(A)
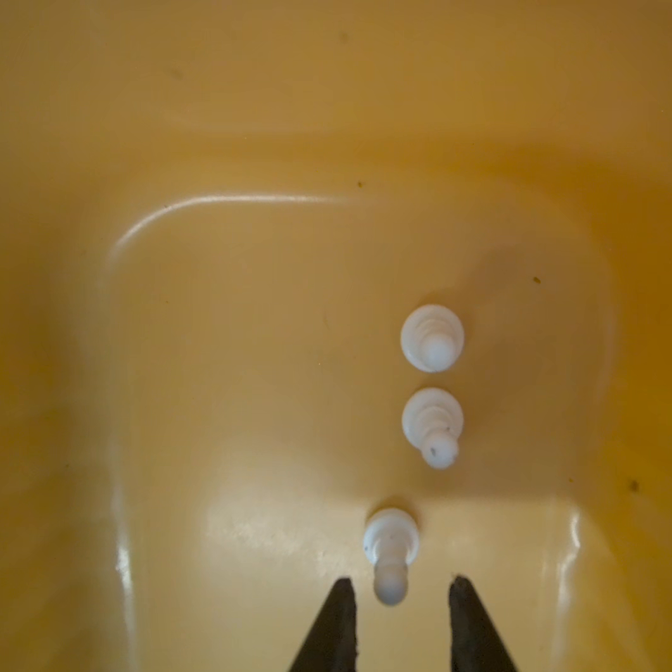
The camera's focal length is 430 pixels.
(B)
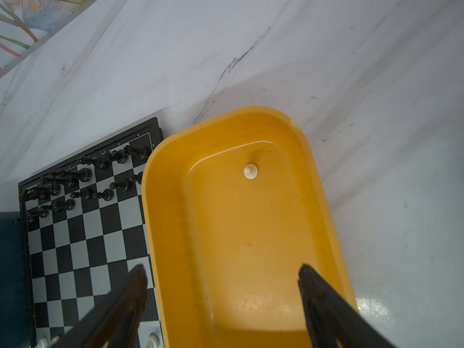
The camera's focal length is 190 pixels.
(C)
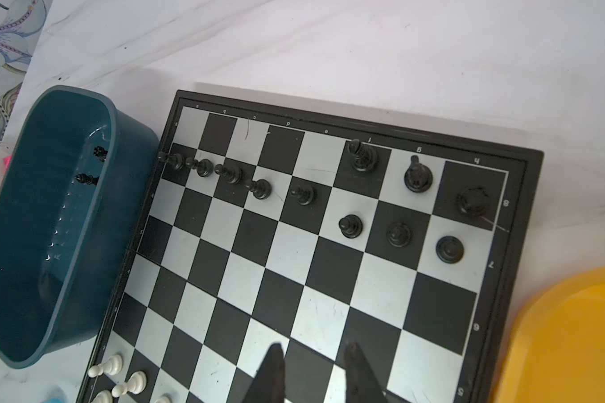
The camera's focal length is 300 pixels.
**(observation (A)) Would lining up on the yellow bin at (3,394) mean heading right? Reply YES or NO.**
NO

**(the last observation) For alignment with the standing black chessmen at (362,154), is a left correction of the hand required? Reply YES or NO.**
NO

